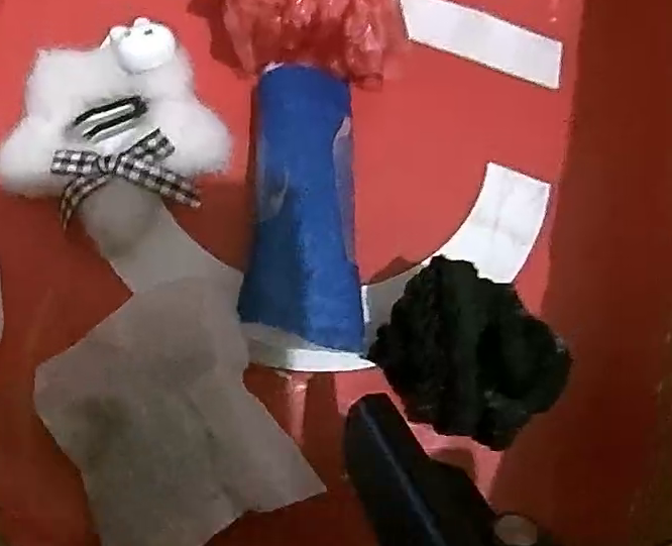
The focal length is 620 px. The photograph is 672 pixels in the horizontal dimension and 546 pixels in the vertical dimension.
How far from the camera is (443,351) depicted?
0.13 meters

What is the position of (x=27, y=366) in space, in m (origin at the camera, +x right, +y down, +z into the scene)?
(-0.074, 0.024, 0.138)

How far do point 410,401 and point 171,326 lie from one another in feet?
0.19

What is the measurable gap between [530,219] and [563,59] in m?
0.06

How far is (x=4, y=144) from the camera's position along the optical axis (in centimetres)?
14.3

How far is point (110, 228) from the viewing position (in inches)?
5.71

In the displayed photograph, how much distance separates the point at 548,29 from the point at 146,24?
0.13 metres

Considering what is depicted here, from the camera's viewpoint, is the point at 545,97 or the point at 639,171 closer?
the point at 639,171

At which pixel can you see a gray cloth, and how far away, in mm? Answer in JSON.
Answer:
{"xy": [177, 446], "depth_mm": 119}

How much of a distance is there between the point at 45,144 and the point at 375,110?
9.1 centimetres

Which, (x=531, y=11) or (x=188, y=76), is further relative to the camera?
(x=531, y=11)

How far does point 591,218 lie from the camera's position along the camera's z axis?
6.37 inches

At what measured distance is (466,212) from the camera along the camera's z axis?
0.17 meters

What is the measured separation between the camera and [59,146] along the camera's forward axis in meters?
0.14

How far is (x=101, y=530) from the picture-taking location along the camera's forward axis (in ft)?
0.39

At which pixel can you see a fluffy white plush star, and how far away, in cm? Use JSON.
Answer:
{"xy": [116, 113], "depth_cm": 14.8}

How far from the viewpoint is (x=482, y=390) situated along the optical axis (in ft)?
0.41

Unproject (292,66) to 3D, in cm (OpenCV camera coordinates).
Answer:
(-1.0, -5.4, 15.8)
